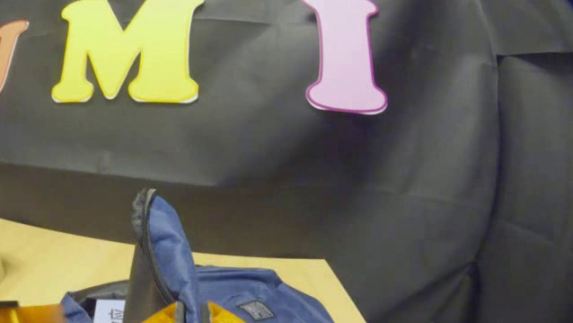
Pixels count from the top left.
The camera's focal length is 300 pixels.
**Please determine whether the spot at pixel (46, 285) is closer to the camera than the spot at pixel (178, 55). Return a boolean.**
True

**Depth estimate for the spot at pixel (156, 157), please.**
546 mm

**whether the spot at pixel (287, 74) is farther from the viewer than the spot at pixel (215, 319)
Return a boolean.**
True

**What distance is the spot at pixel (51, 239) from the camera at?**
489 mm

